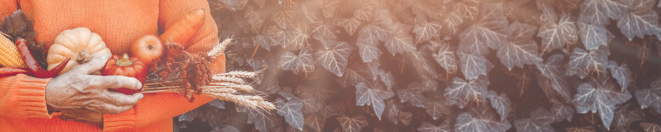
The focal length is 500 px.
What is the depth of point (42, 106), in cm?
84.9
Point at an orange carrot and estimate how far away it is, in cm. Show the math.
Pixel: (184, 27)
Opposite edges: (166, 42), (204, 12)
Apparent span = sqrt((204 - 166)**2 + (42 - 12)**2) = 48 px
Actual span ~ 9.2 cm
Distance from the camera = focal length * actual span / apparent span = 500 * 9.2 / 48 = 95.8 cm
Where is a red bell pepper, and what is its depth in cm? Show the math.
Pixel: (125, 70)
Opposite edges: (106, 62), (146, 78)
Apparent span = sqrt((146 - 106)**2 + (78 - 62)**2) = 43 px
Actual span ~ 7.5 cm
Distance from the camera = focal length * actual span / apparent span = 500 * 7.5 / 43 = 87.2 cm
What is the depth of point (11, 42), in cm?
89.5
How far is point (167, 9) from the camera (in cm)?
100.7
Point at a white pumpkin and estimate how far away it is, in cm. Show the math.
Pixel: (75, 47)
Opposite edges: (46, 56), (104, 42)
Apparent span = sqrt((104 - 46)**2 + (56 - 42)**2) = 60 px
Actual span ~ 10.7 cm
Distance from the camera = focal length * actual span / apparent span = 500 * 10.7 / 60 = 89.2 cm
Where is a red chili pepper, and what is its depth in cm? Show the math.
Pixel: (36, 63)
Opposite edges: (16, 45), (56, 73)
Apparent span = sqrt((56 - 16)**2 + (73 - 45)**2) = 49 px
Actual span ~ 8.5 cm
Distance from the camera = focal length * actual span / apparent span = 500 * 8.5 / 49 = 86.7 cm
